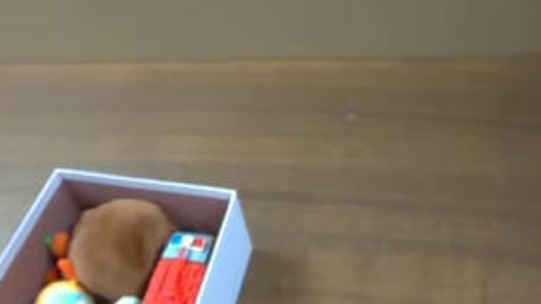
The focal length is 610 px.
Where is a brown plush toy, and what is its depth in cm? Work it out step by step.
Position in the image: (121, 231)
Edge pixels: (91, 291), (138, 201)
Apparent size = √((138 − 91)² + (291 − 201)²) = 102 px
Real size ≈ 8.7 cm
Distance from the camera = focal length × real size / apparent size = 610 × 8.7 / 102 = 52.0 cm
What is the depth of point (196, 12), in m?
0.791
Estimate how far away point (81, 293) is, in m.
0.540
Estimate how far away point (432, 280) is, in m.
0.546
